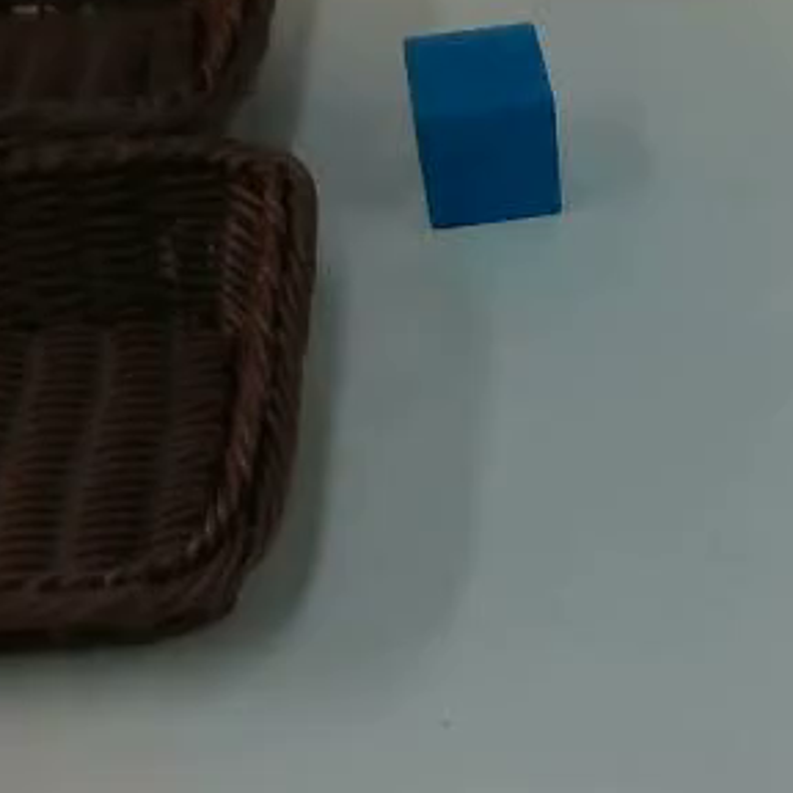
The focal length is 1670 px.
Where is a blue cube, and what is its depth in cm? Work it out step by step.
Location: (483, 125)
Edge pixels: (472, 28), (498, 222)
Apparent size = √((498 − 472)² + (222 − 28)²) = 196 px
True size ≈ 6.8 cm
Depth = focal length × true size ÷ apparent size = 1670 × 6.8 ÷ 196 = 57.9 cm
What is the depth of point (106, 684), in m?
0.486
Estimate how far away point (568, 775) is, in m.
0.459
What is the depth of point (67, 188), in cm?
54.7
